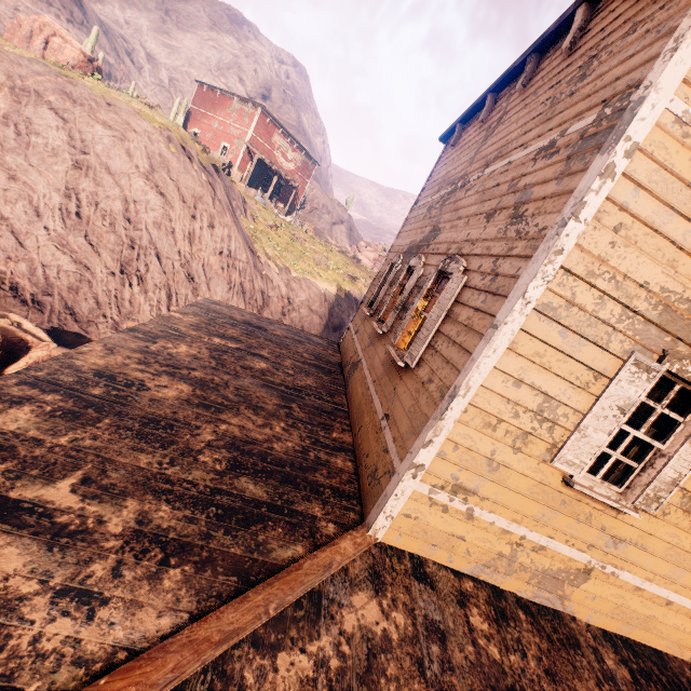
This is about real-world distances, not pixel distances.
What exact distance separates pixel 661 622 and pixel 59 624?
21.0 feet

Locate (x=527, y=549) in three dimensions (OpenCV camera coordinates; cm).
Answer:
(207, 232, 394)

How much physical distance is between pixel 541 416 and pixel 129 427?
449 cm

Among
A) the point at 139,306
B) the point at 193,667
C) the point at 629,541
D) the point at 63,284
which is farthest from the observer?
the point at 139,306

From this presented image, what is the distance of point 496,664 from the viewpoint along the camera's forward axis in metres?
3.18

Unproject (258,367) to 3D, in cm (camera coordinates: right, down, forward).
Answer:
(-177, 45, 702)

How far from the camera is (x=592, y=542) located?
13.0 feet

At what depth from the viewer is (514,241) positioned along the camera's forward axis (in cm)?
374

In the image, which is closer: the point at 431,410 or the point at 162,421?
the point at 431,410

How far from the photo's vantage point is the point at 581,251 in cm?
308

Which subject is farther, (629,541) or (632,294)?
(629,541)

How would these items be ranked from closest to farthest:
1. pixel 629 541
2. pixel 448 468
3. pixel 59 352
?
pixel 448 468
pixel 629 541
pixel 59 352

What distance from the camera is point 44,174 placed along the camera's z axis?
1266cm

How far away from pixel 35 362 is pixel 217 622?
28.1 ft

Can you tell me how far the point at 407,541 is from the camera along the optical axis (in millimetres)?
3824

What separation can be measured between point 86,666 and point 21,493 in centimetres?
152

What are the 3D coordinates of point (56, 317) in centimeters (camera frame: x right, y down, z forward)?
(-965, -92, 1155)

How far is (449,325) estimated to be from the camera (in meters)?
4.27

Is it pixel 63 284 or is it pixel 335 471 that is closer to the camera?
pixel 335 471

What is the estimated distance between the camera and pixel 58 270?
1203 cm

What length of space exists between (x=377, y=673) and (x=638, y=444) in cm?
354

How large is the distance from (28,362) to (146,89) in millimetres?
59025

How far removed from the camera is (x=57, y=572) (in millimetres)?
2361
